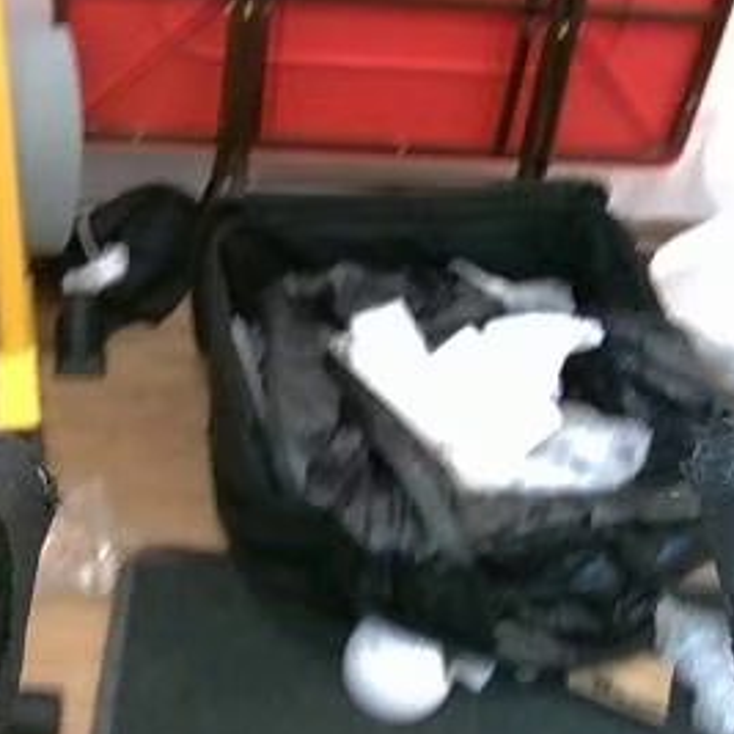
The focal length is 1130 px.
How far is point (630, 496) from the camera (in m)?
1.050
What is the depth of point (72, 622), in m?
1.106
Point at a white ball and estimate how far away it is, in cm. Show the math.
Pixel: (397, 663)
Endpoints: (344, 655), (446, 697)
Size in pixels = sqrt((446 - 344)^2 + (697 - 655)^2) = 110 px
True size ≈ 10.2 cm
Depth = focal length * true size / size in pixels = 1130 * 10.2 / 110 = 104.8 cm
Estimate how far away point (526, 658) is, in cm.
107.6
